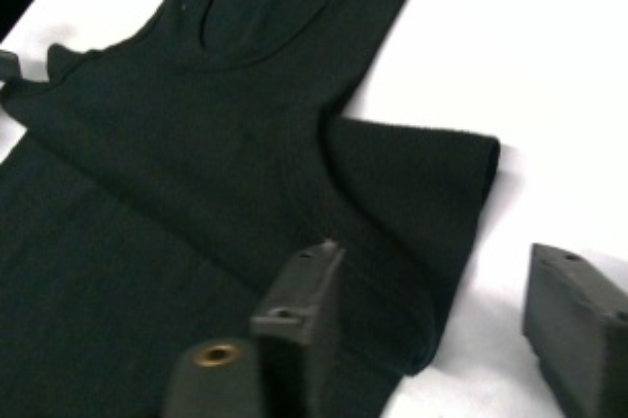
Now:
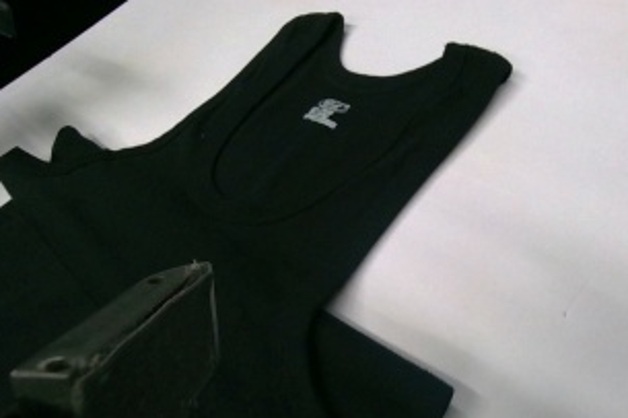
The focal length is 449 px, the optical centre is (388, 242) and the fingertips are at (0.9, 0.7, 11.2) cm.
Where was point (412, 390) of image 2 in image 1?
[448, 151]
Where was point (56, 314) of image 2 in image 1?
[80, 214]
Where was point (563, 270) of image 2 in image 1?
out of view
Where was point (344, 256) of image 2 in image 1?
[348, 55]
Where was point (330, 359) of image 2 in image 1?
[347, 154]
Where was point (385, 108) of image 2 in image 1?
out of view
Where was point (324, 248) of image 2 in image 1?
[325, 55]
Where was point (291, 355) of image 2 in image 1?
[304, 163]
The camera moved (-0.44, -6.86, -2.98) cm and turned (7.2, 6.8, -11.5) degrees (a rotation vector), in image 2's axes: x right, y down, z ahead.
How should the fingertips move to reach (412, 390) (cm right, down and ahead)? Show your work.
In image 1: (448, 151)
Lens distortion: small
With the camera's turn undone = (448, 151) rotated by (-7.2, -6.8, 11.5) degrees = (405, 217)
Disparity in y = 217 - 390 = -173 px
Pixels from centre = 217 - 242 = -25 px
Depth = (focal length * move down - pixels from centre * move ahead) / disparity = (449 * (-6.86) - (-25) * (-2.98)) / (-173) = (-3080.14 - 74.5) / (-173) = -3154.64 / (-173) = 18.2 cm
Right of the camera = (x - centre x) * depth / focal length = (412 - 388) * 18.2 / 449 = 1.0 cm
Down from the camera = (y - centre y) * depth / focal length = (390 - 242) * 18.2 / 449 = 6.0 cm
From the fingertips = (right, down, depth) - fingertips = (1.0, 6.0, 18.2) - (0.9, 0.7, 11.2) = (0.1, 5.3, 7.0) cm
Between the fingers? no
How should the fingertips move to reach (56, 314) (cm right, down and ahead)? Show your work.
In image 1: (80, 214)
Lens distortion: small
With the camera's turn undone = (80, 214) rotated by (-7.2, -6.8, 11.5) degrees = (5, 198)
Disparity in y = 198 - 314 = -116 px
Pixels from centre = 198 - 242 = -44 px
Depth = (focal length * move down - pixels from centre * move ahead) / disparity = (449 * (-6.86) - (-44) * (-2.98)) / (-116) = (-3080.14 - 131.12) / (-116) = -3211.26 / (-116) = 27.7 cm
Right of the camera: about -20.7 cm
Down from the camera: about 4.4 cm
From the fingertips = (right, down, depth) - fingertips = (-20.7, 4.4, 27.7) - (0.9, 0.7, 11.2) = (-21.6, 3.7, 16.5) cm
Between the fingers? no
